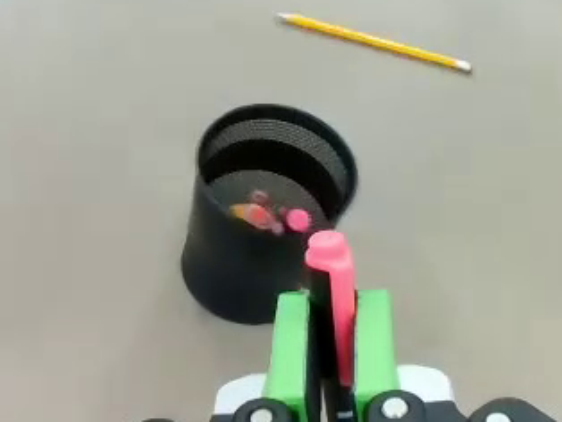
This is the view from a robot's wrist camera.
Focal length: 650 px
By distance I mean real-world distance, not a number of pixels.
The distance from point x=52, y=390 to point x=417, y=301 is 230 millimetres.
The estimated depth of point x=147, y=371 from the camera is 353 millimetres.
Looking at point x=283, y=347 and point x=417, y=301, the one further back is point x=417, y=301.
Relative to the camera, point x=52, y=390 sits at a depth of 334 millimetres.
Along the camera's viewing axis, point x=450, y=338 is 397 millimetres out.
